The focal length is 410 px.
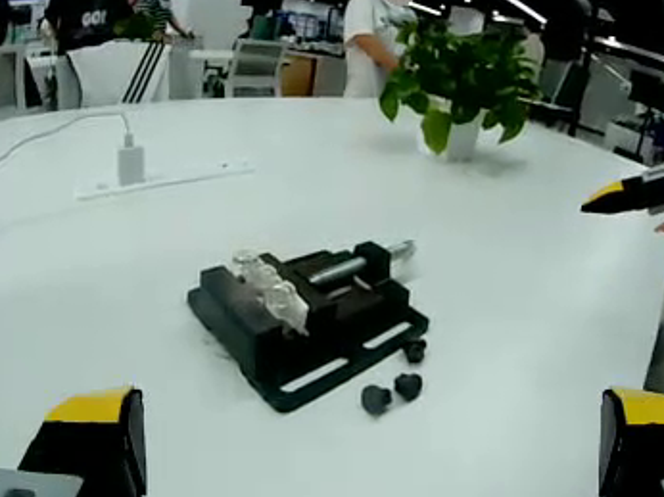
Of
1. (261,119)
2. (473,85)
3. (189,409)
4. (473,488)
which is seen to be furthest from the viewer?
(261,119)

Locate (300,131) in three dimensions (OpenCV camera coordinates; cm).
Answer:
(-7.8, -27.7, 93.7)

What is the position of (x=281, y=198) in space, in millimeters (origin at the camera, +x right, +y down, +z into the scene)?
(-70, -68, 555)

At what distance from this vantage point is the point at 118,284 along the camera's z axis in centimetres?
32.6

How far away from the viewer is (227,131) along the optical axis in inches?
33.31

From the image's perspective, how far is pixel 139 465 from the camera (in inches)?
3.29

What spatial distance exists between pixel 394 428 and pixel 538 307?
0.229 meters

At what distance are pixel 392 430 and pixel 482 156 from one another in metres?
0.887

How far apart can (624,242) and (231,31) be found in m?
5.100

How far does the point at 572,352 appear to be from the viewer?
0.316 meters

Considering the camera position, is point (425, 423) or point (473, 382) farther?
point (473, 382)

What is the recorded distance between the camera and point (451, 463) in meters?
0.213

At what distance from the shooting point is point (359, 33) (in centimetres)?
156.9

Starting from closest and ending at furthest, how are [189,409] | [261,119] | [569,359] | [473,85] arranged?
[189,409] → [569,359] → [473,85] → [261,119]

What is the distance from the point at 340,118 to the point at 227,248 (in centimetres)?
86.6

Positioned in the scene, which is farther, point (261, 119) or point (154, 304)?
point (261, 119)

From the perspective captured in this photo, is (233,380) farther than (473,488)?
Yes

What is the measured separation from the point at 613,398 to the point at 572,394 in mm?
228

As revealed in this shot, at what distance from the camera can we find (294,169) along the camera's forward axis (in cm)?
67.5

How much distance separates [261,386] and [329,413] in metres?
0.046

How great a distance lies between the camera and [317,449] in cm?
21.7

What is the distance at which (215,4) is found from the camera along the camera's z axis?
4.275 m

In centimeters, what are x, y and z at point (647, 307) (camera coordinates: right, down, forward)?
(38.9, 8.2, 39.0)
